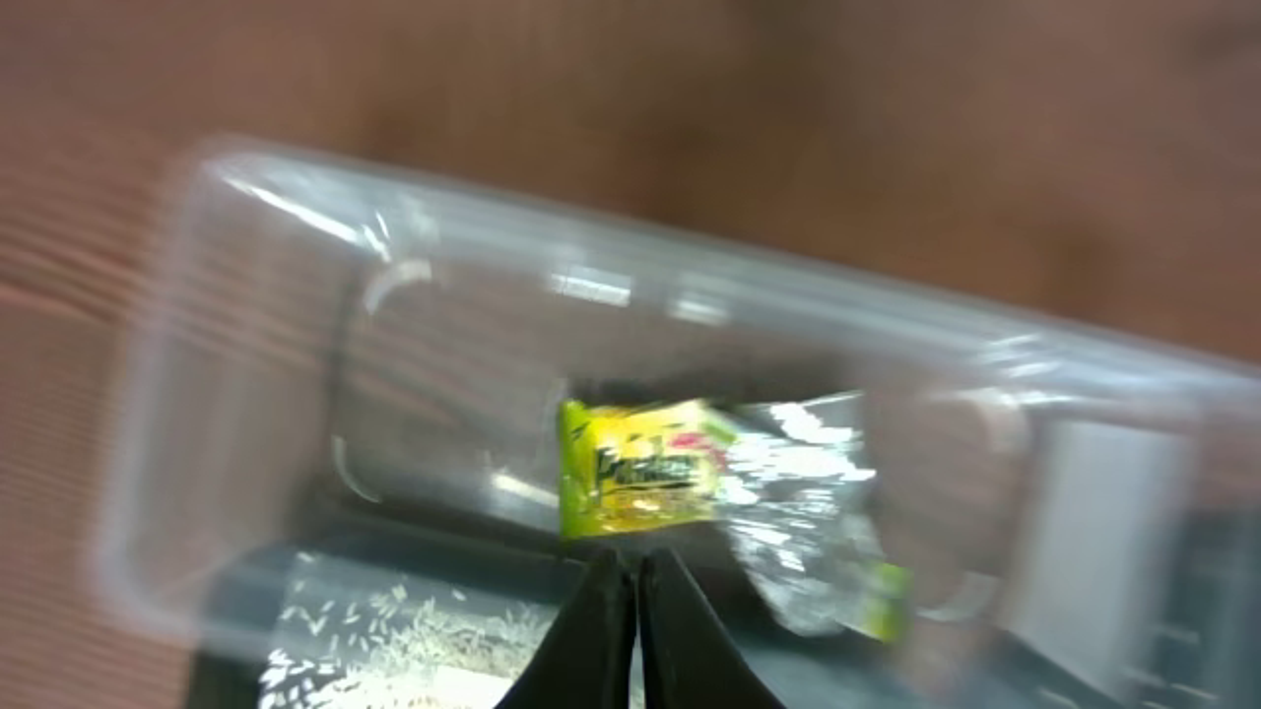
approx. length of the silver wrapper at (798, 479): 94 mm
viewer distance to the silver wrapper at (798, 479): 255 mm
